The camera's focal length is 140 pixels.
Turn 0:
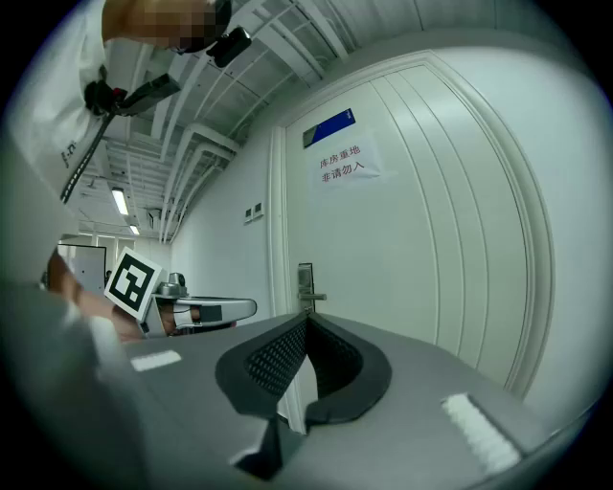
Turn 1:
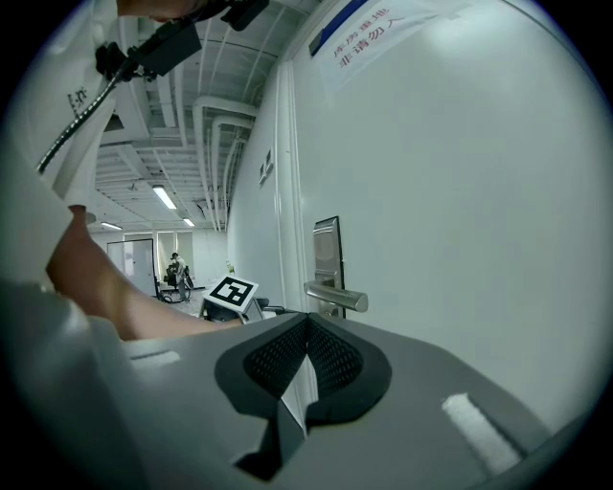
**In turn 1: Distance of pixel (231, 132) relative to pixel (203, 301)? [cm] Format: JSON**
{"answer_cm": 160.4}

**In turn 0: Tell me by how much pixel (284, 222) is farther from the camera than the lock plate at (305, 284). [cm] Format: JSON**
{"answer_cm": 11.1}

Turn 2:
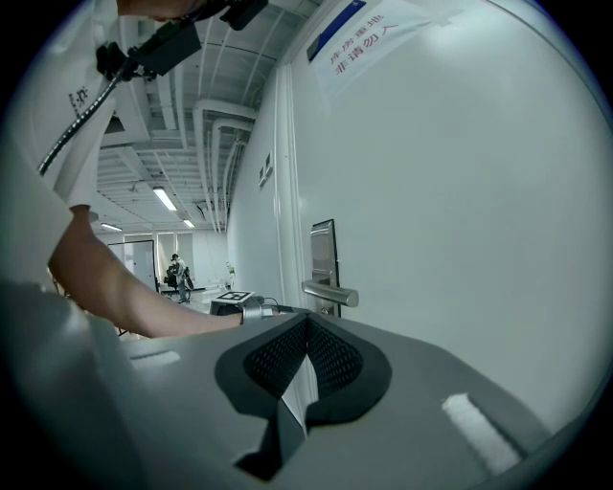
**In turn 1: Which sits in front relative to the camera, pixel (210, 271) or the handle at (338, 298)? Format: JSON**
{"answer": "handle at (338, 298)"}

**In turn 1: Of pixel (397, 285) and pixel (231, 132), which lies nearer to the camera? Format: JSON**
{"answer": "pixel (397, 285)"}

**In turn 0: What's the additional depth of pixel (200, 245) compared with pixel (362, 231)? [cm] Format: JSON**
{"answer_cm": 111.6}

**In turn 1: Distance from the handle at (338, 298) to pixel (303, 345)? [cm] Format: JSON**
{"answer_cm": 9.3}

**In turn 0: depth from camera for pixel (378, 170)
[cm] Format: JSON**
{"answer_cm": 44.6}

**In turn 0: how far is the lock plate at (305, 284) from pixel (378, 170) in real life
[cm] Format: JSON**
{"answer_cm": 52.8}

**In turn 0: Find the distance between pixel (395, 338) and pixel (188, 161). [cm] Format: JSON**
{"answer_cm": 198.6}

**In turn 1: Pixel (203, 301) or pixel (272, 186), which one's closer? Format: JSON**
{"answer": "pixel (203, 301)"}

